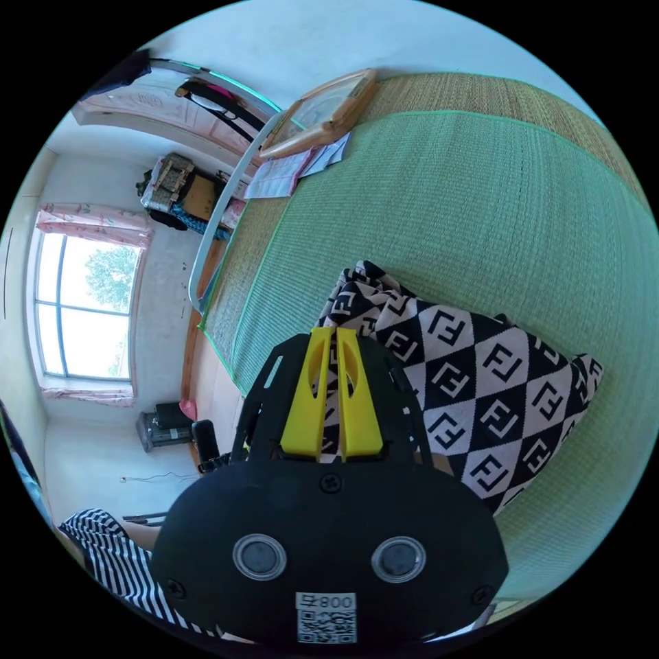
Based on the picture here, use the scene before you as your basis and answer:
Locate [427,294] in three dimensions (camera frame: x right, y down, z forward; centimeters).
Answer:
(13.2, -5.6, 24.9)

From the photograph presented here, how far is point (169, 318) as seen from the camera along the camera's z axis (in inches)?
105.07

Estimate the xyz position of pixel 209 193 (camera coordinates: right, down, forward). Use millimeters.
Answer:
(-1580, -1789, 1747)

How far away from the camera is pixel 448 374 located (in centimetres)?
19.5

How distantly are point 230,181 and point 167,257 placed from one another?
282.5 centimetres

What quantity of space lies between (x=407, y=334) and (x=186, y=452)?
4994mm

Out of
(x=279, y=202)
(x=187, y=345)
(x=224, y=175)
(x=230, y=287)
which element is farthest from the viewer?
(x=187, y=345)

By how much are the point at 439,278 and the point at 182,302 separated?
3.804 metres

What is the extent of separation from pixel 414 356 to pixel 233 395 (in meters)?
2.308

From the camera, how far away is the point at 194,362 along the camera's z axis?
10.283 feet

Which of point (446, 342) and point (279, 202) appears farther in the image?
point (279, 202)

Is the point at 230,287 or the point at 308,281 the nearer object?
the point at 308,281

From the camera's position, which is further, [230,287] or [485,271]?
[230,287]

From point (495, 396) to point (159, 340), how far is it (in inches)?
163.68

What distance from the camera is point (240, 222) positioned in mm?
655

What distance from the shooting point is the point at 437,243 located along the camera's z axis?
0.790ft

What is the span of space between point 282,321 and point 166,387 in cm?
436.9

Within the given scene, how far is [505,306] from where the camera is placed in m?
0.183

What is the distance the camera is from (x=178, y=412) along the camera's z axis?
10.309 ft

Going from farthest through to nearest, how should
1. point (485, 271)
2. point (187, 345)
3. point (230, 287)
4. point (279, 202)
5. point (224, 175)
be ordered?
point (187, 345) > point (224, 175) > point (230, 287) > point (279, 202) > point (485, 271)

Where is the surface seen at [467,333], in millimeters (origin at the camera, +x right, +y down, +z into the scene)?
(147, -2, 182)

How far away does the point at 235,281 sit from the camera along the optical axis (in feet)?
1.989

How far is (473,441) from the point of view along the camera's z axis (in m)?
0.169
